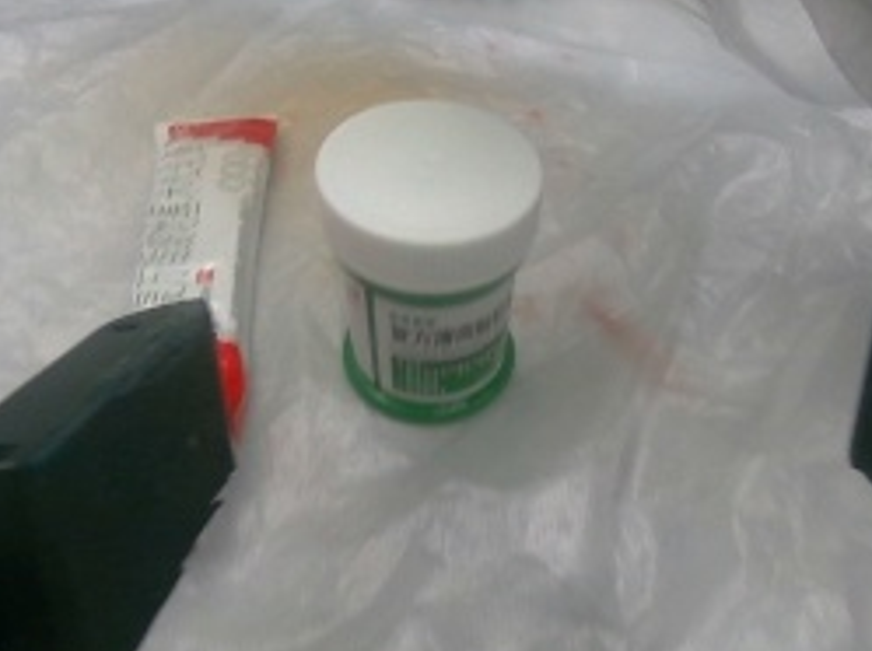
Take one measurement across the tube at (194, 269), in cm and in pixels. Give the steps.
True size: about 2.5 cm
Opposite edges: (141, 263), (252, 276)
Size in the image = sqrt((252 - 141)^2 + (276 - 263)^2) = 112 px
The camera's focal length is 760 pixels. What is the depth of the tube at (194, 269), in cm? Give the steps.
Distance from the camera = focal length * true size / size in the image = 760 * 2.5 / 112 = 17.0 cm
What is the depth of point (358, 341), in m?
0.155
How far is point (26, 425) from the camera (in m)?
0.069
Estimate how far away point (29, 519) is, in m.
0.064
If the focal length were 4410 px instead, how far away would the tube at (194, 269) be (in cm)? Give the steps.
Distance from the camera = focal length * true size / size in the image = 4410 * 2.5 / 112 = 98.4 cm
